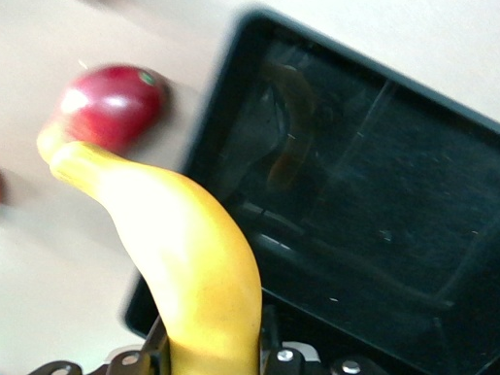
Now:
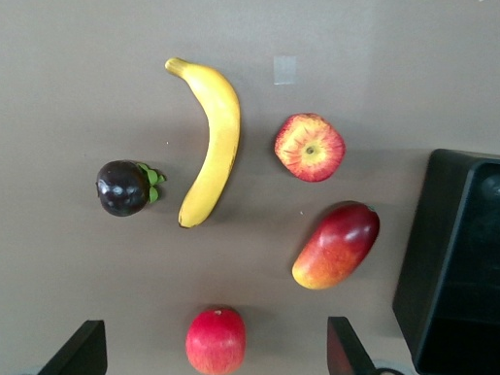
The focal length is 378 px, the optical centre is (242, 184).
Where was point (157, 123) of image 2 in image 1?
out of view
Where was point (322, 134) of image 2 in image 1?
out of view
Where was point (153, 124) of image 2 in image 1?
out of view
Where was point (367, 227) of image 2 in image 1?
[122, 99]
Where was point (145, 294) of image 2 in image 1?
out of view
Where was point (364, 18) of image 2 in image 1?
out of view
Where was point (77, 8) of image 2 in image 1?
out of view
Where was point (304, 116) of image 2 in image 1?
out of view
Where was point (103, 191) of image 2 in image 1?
out of view
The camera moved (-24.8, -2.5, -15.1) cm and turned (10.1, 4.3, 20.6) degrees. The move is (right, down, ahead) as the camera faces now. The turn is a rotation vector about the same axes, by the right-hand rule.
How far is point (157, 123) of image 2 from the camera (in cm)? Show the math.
Match in image 1: out of view, so can't triangulate
Depth by eye ~ 43.3 cm
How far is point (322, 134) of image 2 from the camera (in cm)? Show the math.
Match in image 1: out of view, so can't triangulate
Depth by eye ~ 37.2 cm
